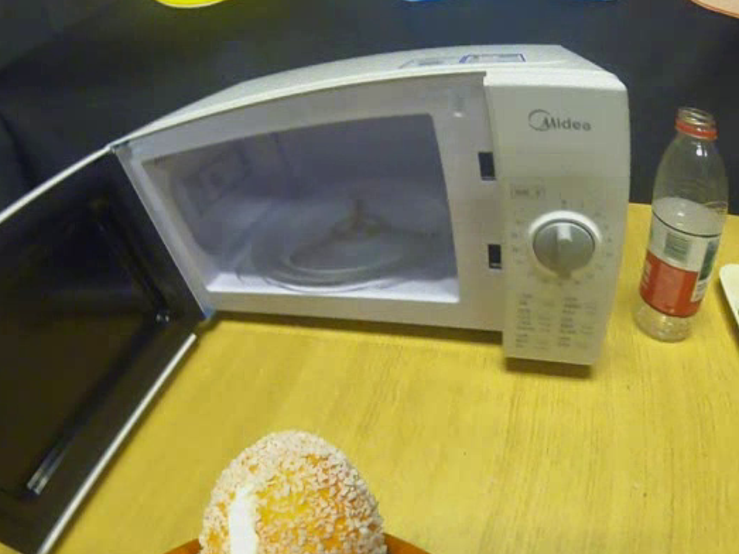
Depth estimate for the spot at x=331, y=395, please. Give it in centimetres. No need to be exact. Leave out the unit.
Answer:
36
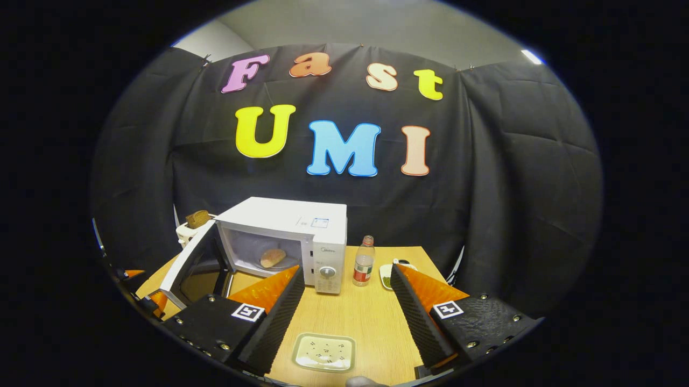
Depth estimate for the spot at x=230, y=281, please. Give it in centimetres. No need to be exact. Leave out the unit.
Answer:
41
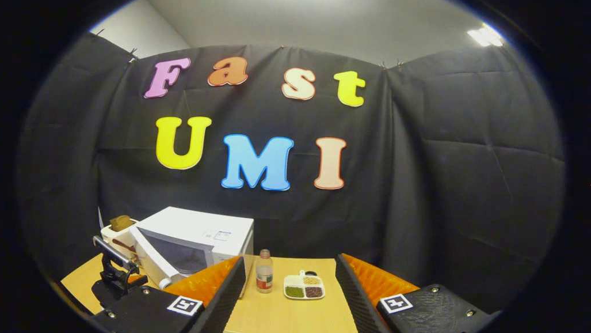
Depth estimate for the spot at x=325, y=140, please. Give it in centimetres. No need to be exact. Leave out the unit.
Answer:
96
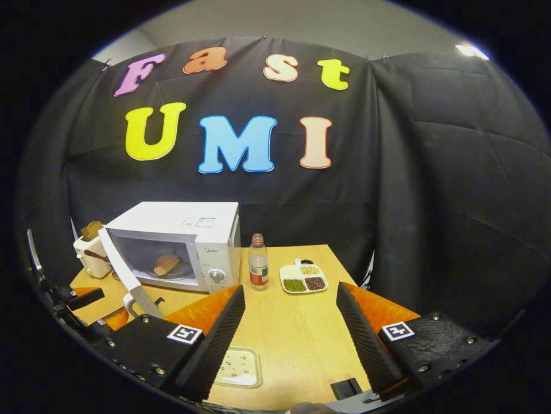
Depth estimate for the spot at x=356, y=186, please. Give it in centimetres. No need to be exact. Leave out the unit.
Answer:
93
